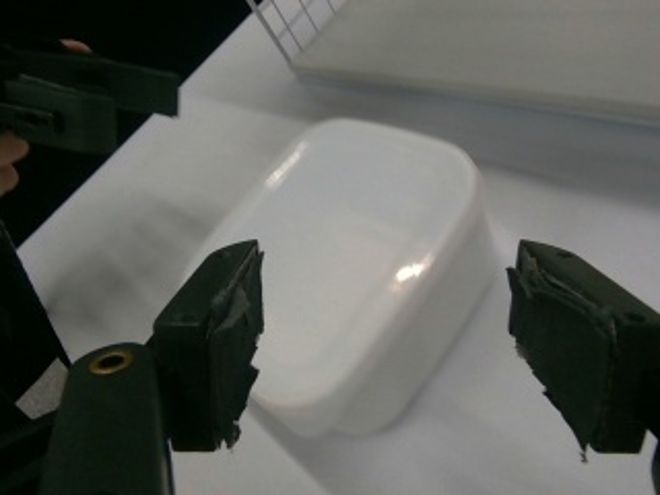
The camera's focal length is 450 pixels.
Input: Is pixel (201,322) farther from the camera than pixel (234,137), or is it the other way around?
Output: Pixel (234,137)
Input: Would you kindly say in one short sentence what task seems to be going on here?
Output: A gripper seems to be positioned to pick up a white, box-like container.
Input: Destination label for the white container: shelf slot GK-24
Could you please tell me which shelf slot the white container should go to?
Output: Shelf slot GK-24
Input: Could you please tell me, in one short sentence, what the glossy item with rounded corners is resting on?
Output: It is resting on a white, flat surface.
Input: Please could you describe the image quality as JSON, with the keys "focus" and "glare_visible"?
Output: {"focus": "slightly soft", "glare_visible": true}
